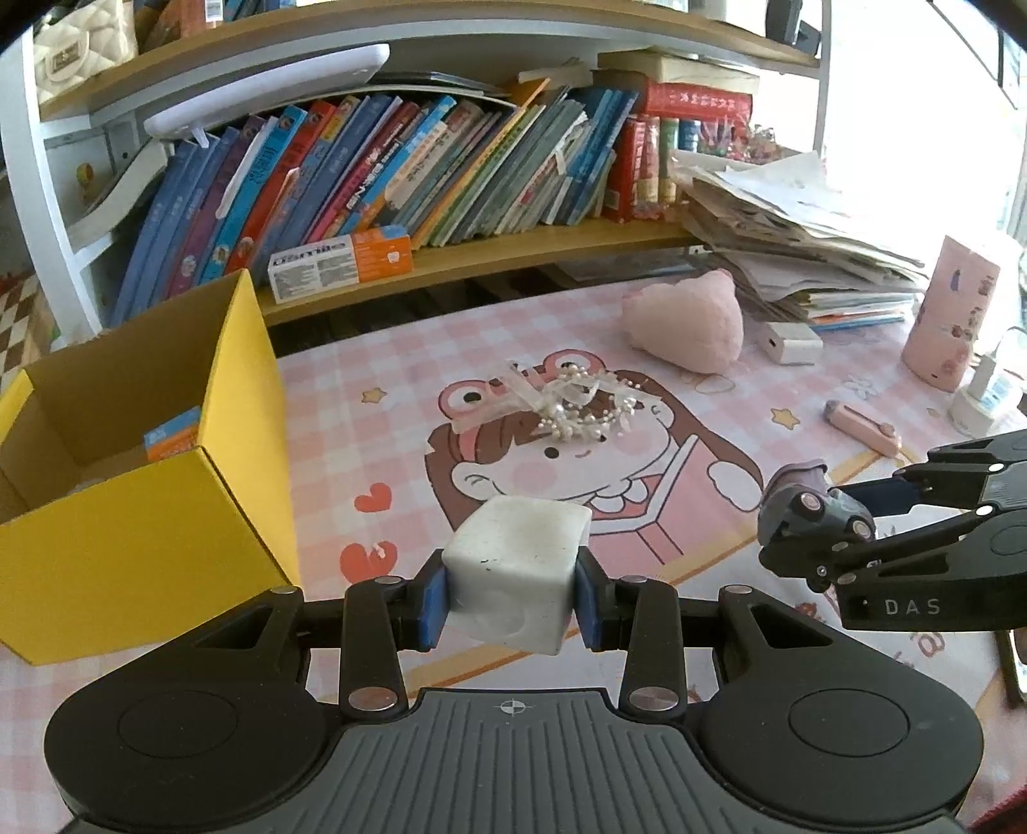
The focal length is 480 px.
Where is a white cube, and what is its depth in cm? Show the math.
Position in the image: (511, 557)
Opposite edges: (442, 554), (572, 582)
Apparent span = sqrt((572 - 442)^2 + (582 - 554)^2) = 133 px
Actual span: about 3.7 cm
Depth = focal length * actual span / apparent span = 480 * 3.7 / 133 = 13.4 cm
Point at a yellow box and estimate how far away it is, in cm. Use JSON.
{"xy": [119, 551], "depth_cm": 15.9}
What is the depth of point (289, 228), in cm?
42.7
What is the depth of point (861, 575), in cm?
12.7
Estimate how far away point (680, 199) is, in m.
0.56
